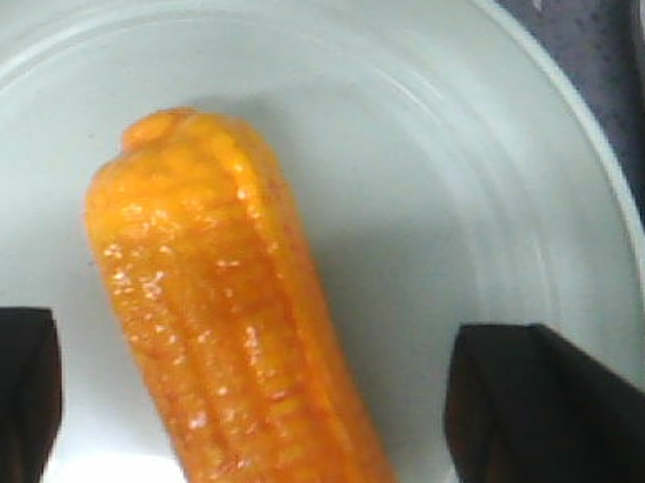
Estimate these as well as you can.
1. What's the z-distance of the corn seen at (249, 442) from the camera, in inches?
6.2 inches
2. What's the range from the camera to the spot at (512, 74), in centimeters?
18.7 centimeters
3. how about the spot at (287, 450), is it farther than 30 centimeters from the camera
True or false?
false
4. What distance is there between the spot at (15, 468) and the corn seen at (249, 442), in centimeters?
7.2 centimeters
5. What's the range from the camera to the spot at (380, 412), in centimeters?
19.7 centimeters
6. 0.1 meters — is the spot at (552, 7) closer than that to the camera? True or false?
false
